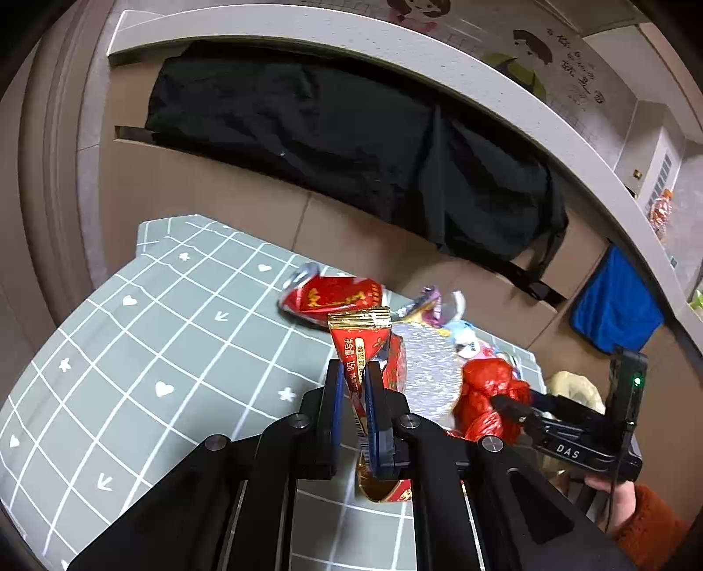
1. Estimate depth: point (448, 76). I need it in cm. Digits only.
20.4
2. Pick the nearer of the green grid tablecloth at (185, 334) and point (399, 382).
point (399, 382)
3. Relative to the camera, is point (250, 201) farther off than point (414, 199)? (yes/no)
yes
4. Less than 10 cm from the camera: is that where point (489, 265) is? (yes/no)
no
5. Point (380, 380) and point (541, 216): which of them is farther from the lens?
point (541, 216)
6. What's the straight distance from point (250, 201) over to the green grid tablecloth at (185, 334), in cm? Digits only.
21.8
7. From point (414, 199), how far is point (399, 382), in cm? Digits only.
22.4
